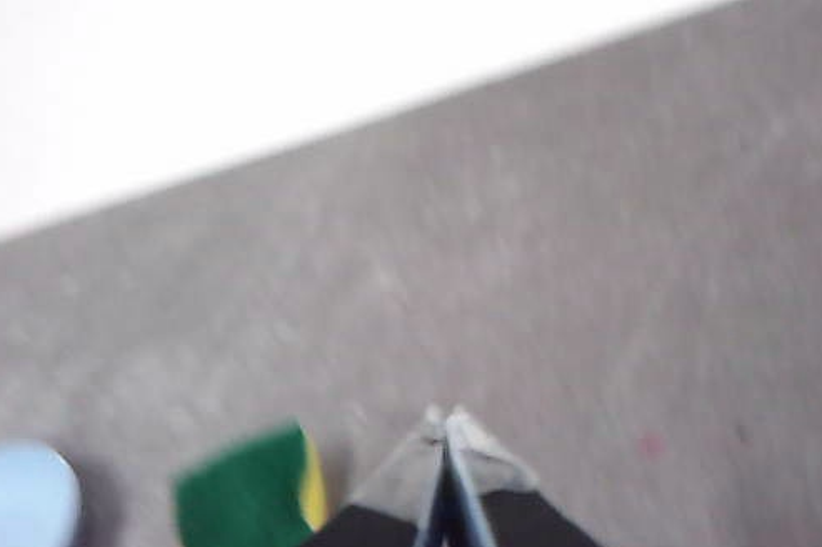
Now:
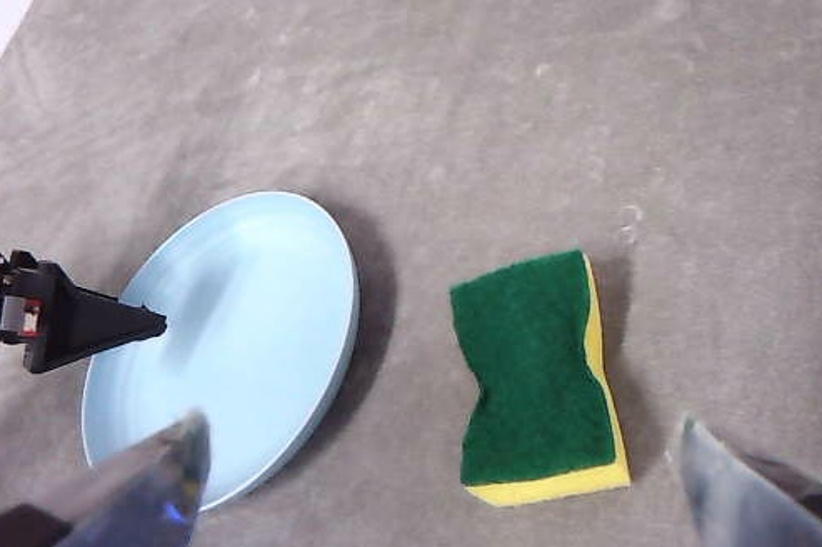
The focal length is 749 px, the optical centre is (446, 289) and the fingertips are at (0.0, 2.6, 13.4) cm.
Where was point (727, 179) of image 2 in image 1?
[430, 378]
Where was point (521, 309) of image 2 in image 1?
[241, 481]
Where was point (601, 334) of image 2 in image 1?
[320, 494]
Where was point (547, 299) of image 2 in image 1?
[267, 467]
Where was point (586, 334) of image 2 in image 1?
[300, 487]
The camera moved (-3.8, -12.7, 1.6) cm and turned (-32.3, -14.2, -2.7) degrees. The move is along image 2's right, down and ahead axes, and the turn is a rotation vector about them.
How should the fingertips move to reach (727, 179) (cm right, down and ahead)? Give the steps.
Same point in image 1: (430, 378)
Lens distortion: small
Corrected for the turn = (430, 378) rotated by (32.3, 14.2, 2.7) degrees = (639, -71)
Shift in y = -71 - 179 = -250 px
Pixels from centre = -71 - 289 = -360 px
Depth = (focal length * move down - pixels from centre * move ahead) / shift = (749 * (-12.7) - (-360) * 1.6) / (-250) = (-9512.3 - (-576)) / (-250) = -8936.3 / (-250) = 35.7 cm
Right of the camera = (x - centre x) * depth / focal length = (727 - 446) * 35.7 / 749 = 13.4 cm
Down from the camera = (y - centre y) * depth / focal length = (179 - 289) * 35.7 / 749 = -5.2 cm
From the fingertips = (right, down, depth) - fingertips = (13.4, -5.2, 35.7) - (0.0, 2.6, 13.4) = (13.4, -7.8, 22.3) cm
Between the fingers? no
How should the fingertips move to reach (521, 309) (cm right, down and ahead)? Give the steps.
Same point in image 1: (241, 481)
Lens distortion: small
Corrected for the turn = (241, 481) rotated by (32.3, 14.2, 2.7) degrees = (436, 40)
Shift in y = 40 - 309 = -269 px
Pixels from centre = 40 - 289 = -249 px
Depth = (focal length * move down - pixels from centre * move ahead) / shift = (749 * (-12.7) - (-249) * 1.6) / (-269) = (-9512.3 - (-398.4)) / (-269) = -9113.9 / (-269) = 33.9 cm
Right of the camera = (x - centre x) * depth / focal length = (521 - 446) * 33.9 / 749 = 3.4 cm
Down from the camera = (y - centre y) * depth / focal length = (309 - 289) * 33.9 / 749 = 0.9 cm
From the fingertips = (right, down, depth) - fingertips = (3.4, 0.9, 33.9) - (0.0, 2.6, 13.4) = (3.4, -1.7, 20.5) cm
Between the fingers? no
